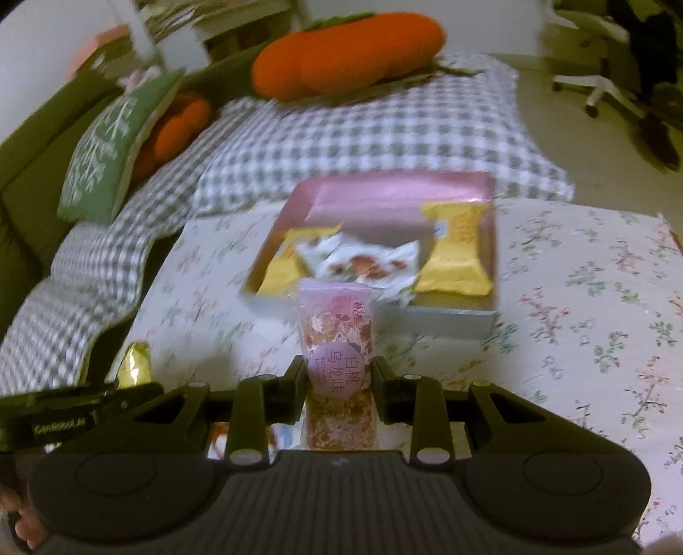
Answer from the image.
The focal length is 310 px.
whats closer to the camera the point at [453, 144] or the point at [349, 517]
point at [349, 517]

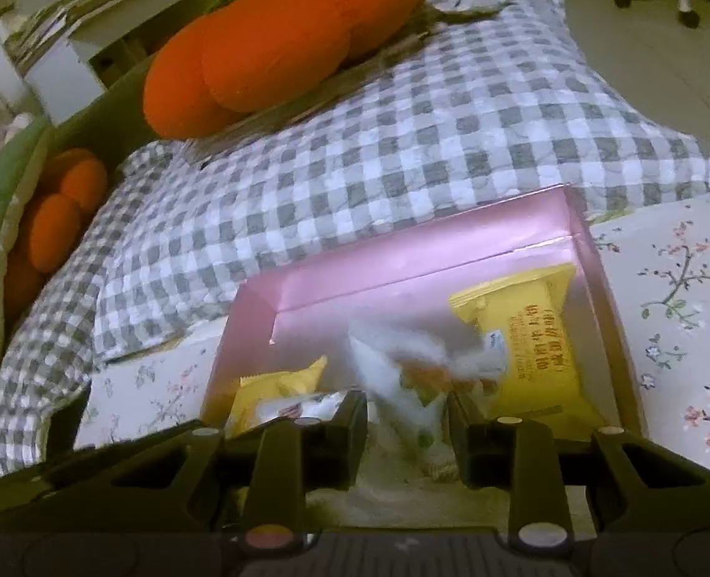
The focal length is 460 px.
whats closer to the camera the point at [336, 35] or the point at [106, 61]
point at [336, 35]

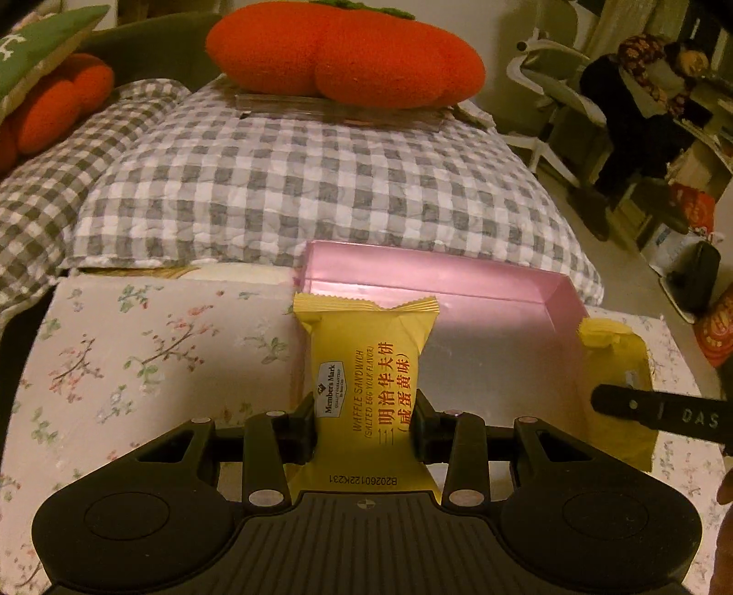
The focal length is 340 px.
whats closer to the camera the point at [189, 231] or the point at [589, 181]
point at [189, 231]

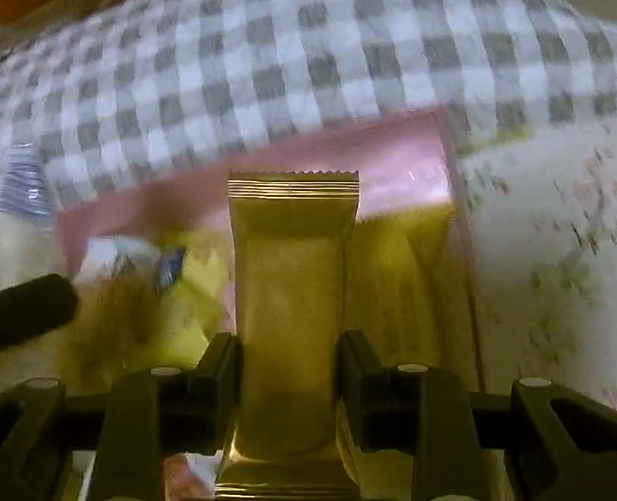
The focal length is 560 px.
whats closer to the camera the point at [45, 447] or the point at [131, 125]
point at [45, 447]

